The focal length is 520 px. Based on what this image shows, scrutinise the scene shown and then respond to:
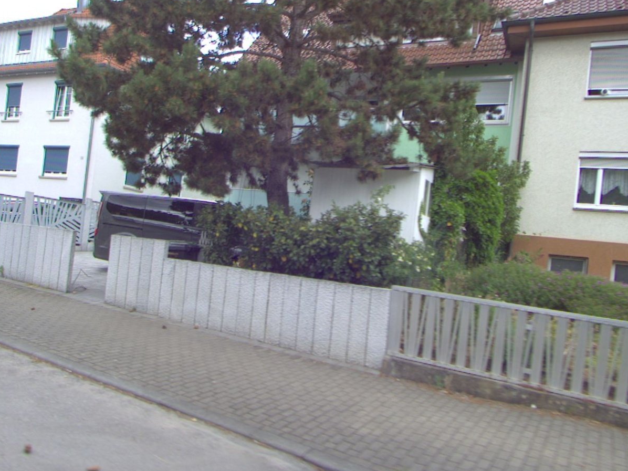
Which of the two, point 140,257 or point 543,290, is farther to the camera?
point 140,257

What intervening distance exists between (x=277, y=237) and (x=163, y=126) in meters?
2.48

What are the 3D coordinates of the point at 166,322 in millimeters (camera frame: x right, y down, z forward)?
(-2320, 1313, 7985)

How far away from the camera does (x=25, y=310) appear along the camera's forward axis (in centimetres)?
765

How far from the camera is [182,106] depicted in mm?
7311

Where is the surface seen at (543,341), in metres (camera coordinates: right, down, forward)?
(2.48, 1.11, 5.72)

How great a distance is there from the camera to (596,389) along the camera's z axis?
18.1 feet

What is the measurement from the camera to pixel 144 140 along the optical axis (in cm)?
881

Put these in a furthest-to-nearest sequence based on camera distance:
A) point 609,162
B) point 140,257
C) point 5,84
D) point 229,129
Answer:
point 5,84
point 609,162
point 140,257
point 229,129

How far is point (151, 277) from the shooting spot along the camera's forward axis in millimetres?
8447

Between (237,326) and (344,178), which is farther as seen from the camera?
(344,178)

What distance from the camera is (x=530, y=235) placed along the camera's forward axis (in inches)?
577

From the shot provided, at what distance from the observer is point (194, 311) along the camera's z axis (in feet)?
26.2

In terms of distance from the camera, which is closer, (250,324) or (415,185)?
(250,324)

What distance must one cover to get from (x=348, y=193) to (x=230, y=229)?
2104 mm

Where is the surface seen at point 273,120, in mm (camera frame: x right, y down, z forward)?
(-626, -1672, 7854)

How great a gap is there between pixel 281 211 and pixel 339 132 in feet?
5.12

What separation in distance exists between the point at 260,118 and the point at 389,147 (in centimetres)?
205

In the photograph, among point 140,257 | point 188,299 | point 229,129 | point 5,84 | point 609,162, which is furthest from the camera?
point 5,84

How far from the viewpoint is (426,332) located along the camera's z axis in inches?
283

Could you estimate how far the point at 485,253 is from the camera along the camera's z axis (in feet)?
35.2

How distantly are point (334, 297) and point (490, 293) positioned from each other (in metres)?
2.73

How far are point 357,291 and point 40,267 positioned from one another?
6.60 meters
